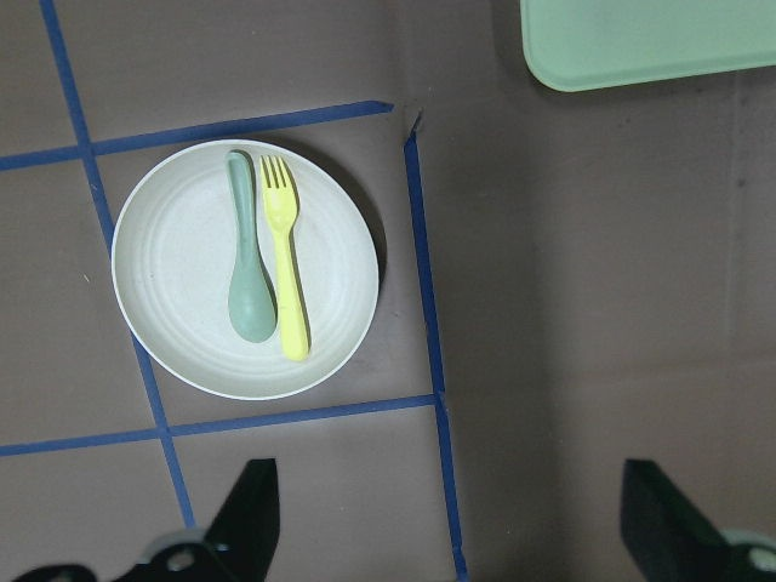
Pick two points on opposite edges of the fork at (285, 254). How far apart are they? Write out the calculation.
Actual span ~ 16.0 cm
Edge pixels: (275, 156), (297, 360)
Span in pixels = sqrt((297 - 275)**2 + (360 - 156)**2) = 205 px
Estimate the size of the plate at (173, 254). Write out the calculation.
Actual span ~ 20.2 cm
Edge pixels: (147, 173), (339, 365)
Span in pixels = sqrt((339 - 147)**2 + (365 - 173)**2) = 272 px
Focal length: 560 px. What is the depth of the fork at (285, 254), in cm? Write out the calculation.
Depth = focal length * actual span / span in pixels = 560 * 16.0 / 205 = 43.7 cm
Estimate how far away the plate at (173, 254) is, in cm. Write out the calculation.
Depth = focal length * actual span / span in pixels = 560 * 20.2 / 272 = 41.6 cm
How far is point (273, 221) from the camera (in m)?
0.425
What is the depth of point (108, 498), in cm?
50.4
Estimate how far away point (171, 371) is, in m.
0.451
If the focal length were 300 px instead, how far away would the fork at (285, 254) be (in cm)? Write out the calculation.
Depth = focal length * actual span / span in pixels = 300 * 16.0 / 205 = 23.4 cm
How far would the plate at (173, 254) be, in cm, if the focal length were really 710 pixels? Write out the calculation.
Depth = focal length * actual span / span in pixels = 710 * 20.2 / 272 = 52.7 cm
